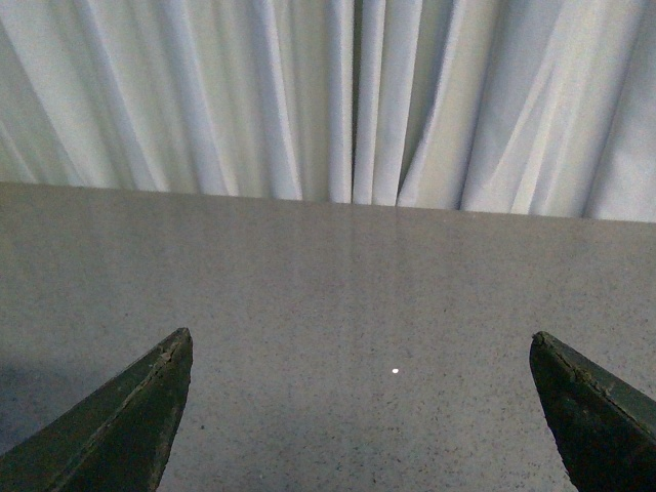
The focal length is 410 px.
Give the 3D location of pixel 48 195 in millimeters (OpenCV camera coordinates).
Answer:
(-514, -102, 743)

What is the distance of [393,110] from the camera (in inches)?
22.28

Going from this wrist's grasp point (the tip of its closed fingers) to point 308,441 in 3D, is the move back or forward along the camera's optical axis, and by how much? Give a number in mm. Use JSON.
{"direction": "forward", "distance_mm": 225}

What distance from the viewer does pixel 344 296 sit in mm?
478

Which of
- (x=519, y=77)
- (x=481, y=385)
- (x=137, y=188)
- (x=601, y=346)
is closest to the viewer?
(x=481, y=385)

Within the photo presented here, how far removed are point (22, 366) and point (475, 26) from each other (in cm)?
63.1

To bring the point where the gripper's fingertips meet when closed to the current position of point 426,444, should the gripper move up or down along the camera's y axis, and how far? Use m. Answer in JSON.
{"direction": "down", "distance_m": 0.130}

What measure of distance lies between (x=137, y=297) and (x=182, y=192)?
32.6 cm

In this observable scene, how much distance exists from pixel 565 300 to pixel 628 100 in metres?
0.275

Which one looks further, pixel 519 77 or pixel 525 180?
pixel 525 180

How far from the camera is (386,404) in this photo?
35.1 centimetres

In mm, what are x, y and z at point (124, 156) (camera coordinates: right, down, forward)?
(-375, -174, 746)

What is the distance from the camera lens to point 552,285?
480 millimetres

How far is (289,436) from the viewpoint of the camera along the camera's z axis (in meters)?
0.329

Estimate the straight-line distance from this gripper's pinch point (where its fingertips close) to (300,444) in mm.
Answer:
260

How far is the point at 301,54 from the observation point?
0.587 meters

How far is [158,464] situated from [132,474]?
0.010 meters

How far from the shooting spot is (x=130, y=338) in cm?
42.9

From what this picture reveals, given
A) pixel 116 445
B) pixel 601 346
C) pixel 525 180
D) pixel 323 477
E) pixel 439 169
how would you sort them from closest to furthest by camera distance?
pixel 116 445
pixel 323 477
pixel 601 346
pixel 525 180
pixel 439 169

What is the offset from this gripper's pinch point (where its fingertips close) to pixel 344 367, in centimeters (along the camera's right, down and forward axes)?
(0.8, 8.8, 28.8)

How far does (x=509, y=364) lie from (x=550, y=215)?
13.24 inches

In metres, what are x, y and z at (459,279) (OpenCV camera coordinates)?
(0.160, 0.035, 0.497)

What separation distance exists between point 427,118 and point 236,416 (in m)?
0.446

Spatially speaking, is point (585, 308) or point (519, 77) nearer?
point (585, 308)

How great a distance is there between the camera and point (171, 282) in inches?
20.11

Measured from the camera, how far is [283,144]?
647 millimetres

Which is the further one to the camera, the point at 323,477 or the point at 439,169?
the point at 439,169
